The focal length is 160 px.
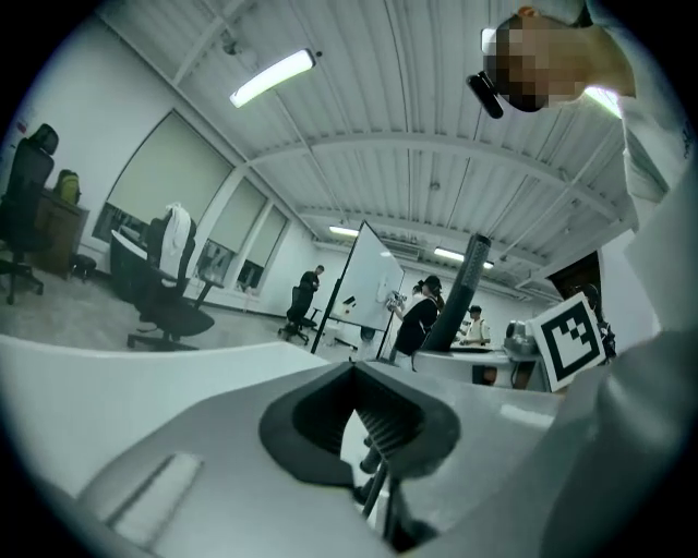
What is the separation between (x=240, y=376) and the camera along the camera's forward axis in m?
0.665

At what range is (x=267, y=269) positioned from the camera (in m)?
3.686

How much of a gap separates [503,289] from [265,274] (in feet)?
18.182

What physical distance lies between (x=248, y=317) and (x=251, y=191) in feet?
8.656

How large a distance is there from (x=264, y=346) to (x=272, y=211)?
11.396 feet

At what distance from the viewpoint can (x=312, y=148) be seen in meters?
1.811

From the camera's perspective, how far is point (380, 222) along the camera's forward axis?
10.050ft

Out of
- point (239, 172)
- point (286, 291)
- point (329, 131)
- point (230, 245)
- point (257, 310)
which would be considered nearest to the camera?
point (329, 131)

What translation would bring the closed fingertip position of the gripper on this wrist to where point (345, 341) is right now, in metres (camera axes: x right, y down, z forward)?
(-0.163, 1.571, 3.991)

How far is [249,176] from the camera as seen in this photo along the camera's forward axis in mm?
2571

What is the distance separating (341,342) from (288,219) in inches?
137.01

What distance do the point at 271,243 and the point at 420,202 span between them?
332.3cm

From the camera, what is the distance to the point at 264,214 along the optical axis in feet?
10.324

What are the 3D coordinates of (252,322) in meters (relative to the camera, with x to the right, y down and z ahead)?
(-1.995, 0.870, 2.981)

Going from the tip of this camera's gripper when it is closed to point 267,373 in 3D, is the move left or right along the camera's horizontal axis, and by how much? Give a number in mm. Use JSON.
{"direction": "left", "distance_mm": 510}

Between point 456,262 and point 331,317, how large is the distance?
3.569 metres

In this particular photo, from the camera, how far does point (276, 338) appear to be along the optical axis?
272.9 centimetres

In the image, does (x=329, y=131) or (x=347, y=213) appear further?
(x=347, y=213)

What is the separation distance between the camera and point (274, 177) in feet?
9.401

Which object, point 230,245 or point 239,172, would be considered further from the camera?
point 230,245

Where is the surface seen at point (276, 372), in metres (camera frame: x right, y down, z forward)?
(-0.476, 0.595, 0.915)

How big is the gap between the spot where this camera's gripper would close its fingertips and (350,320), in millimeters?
1335

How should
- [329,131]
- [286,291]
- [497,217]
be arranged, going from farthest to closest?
1. [286,291]
2. [497,217]
3. [329,131]

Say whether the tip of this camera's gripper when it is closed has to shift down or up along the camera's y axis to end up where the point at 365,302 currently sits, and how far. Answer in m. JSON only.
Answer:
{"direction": "down", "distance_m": 0.172}

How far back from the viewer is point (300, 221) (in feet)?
13.611

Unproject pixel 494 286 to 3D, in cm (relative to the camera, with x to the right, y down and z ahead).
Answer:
(324.3, 15.6, 302.7)

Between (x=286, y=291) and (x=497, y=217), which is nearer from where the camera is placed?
(x=497, y=217)
